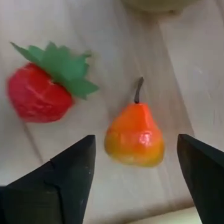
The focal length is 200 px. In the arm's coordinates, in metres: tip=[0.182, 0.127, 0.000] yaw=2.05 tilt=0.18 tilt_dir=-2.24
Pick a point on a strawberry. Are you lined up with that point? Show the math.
Strawberry: pixel (42, 94)
Where the gripper would land: (142, 145)
Gap right in the picture ≈ -0.046 m
Gap up in the picture ≈ 0.028 m
Picture right, in the arm's axes = (cos(yaw), sin(yaw)) = (cos(2.05), sin(2.05)) = (-0.461, 0.887)
Picture up, in the arm's axes = (-sin(yaw), cos(yaw)) = (-0.887, -0.461)
Move = gap right × picture right + gap up × picture up = -0.046 × (-0.461, 0.887) + 0.028 × (-0.887, -0.461) = (-0.004, -0.054) m
Target = tip + move = (0.182, 0.127) + (-0.004, -0.054) = (0.178, 0.073) m
Length of the move = √((-0.004)² + (-0.054)²) = 0.054 m
Lined up (within 0.02 m)? 0.054 ≥ 0.02, so no
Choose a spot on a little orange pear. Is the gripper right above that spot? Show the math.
Little orange pear: pixel (135, 138)
Where the gripper would land: (142, 145)
Gap right in the picture ≈ -0.003 m
Gap up in the picture ≈ 0.009 m
Picture right, in the arm's axes = (cos(yaw), sin(yaw)) = (cos(2.05), sin(2.05)) = (-0.461, 0.887)
Picture up, in the arm's axes = (-sin(yaw), cos(yaw)) = (-0.887, -0.461)
Move = gap right × picture right + gap up × picture up = -0.003 × (-0.461, 0.887) + 0.009 × (-0.887, -0.461) = (-0.007, -0.007) m
Target = tip + move = (0.182, 0.127) + (-0.007, -0.007) = (0.175, 0.120) m
Length of the move = √((-0.007)² + (-0.007)²) = 0.010 m
Lined up (within 0.02 m)? 0.010 < 0.02, so yes
